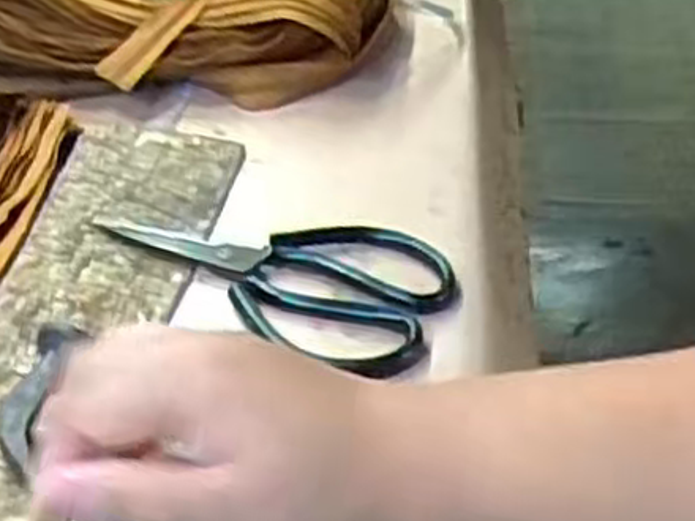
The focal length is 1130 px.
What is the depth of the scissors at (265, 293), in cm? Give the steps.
Edge pixels: (108, 234), (428, 243)
True size parallel to the image plane: about 17.8 cm
Apparent size = sqrt((428 - 108)^2 + (243 - 234)^2) = 320 px
Distance from the camera = focal length * true size / apparent size = 1130 * 17.8 / 320 = 62.9 cm
